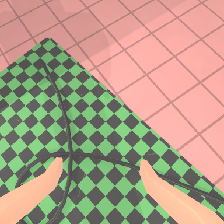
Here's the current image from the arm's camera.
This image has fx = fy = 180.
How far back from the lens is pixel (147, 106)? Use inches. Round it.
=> About 10in.
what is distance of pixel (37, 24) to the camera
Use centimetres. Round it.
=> About 31cm.
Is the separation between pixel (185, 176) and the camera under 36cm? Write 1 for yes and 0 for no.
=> 1
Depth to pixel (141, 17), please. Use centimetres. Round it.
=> About 32cm.
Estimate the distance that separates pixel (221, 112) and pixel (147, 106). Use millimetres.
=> About 103mm.
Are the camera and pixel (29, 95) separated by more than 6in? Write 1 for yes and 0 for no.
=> 1
